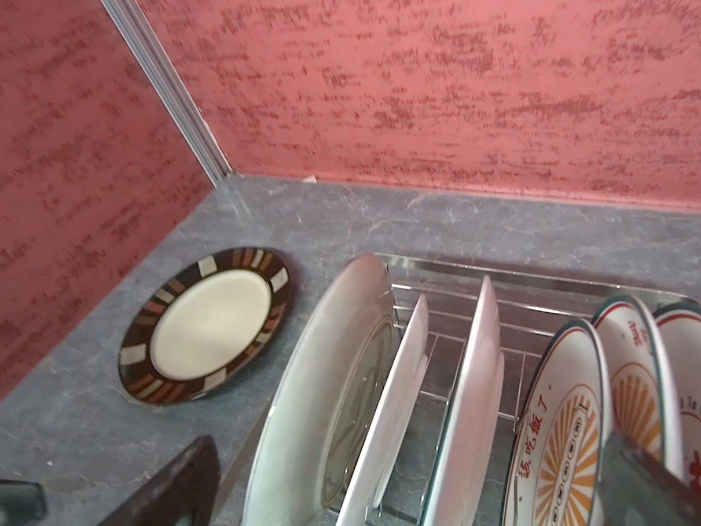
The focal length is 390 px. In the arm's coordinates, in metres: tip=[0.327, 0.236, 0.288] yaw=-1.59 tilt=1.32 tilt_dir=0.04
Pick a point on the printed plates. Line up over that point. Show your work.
Printed plates: pixel (565, 442)
Going straight down, the gripper lands: below the picture
Offset right in the picture ~ 0.069 m
Offset up in the picture ~ 0.067 m
Picture right, in the arm's axes = (cos(yaw), sin(yaw)) = (cos(-1.59), sin(-1.59)) = (-0.019, -1.000)
Picture up, in the arm's axes = (-sin(yaw), cos(yaw)) = (1.000, -0.019)
Move = offset right * picture right + offset up * picture up = 0.069 * (-0.019, -1.000) + 0.067 * (1.000, -0.019) = (0.066, -0.070) m
New position = tip + move = (0.327, 0.236) + (0.066, -0.070) = (0.393, 0.166) m
Length of the move = sqrt(0.066**2 + (-0.070)**2) = 0.096 m
Lined up to begin with (within 0.02 m)? 0.096 >= 0.02, so no
